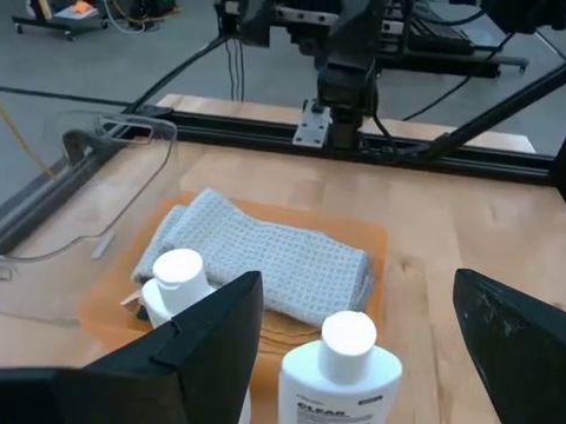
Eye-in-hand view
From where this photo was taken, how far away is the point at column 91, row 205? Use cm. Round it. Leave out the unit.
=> 54
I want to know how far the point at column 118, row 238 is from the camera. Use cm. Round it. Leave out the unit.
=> 49
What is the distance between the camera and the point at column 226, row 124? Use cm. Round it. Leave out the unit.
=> 69
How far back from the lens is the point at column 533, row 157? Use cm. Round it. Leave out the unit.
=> 60
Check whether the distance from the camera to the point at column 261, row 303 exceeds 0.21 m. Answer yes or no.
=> No
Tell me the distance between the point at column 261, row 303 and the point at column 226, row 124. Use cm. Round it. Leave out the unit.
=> 62
